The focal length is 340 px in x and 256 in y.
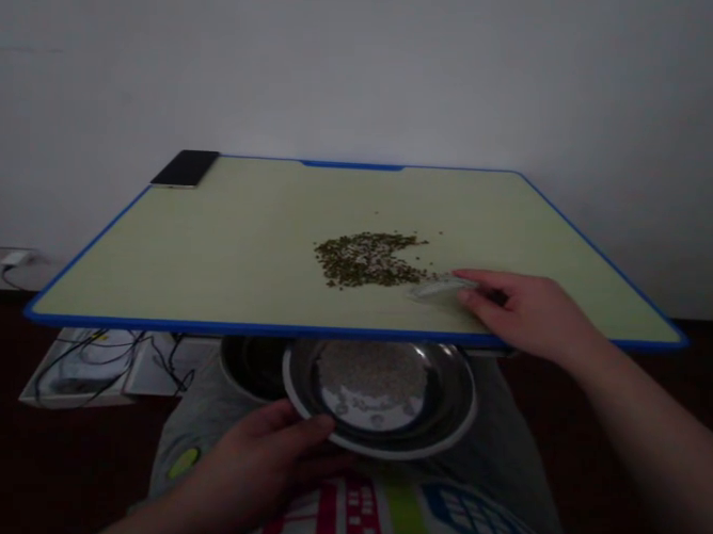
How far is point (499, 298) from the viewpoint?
13.11 inches

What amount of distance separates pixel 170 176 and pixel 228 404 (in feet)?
1.42

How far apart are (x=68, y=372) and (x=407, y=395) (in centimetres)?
94.3

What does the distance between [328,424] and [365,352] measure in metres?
0.13

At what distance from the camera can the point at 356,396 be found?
0.36 meters

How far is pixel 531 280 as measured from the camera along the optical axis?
12.34 inches

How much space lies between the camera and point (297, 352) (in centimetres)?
34.9

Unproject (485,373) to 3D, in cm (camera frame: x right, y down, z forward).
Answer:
(16.5, 18.0, 48.6)

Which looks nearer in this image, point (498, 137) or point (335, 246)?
point (335, 246)

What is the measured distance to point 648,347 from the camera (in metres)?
0.39

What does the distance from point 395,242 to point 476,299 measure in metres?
0.14

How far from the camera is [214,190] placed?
488 mm

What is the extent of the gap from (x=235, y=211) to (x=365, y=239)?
7.60 inches

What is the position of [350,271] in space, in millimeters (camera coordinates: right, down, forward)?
(-7, 6, 387)

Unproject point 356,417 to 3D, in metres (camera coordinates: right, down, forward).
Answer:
(-0.002, 0.182, 0.342)

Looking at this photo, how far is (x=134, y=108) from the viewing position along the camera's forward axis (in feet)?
2.02

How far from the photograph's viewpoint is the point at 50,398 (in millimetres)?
771

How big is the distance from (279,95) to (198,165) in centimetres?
21.8

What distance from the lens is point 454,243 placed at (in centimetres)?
45.7
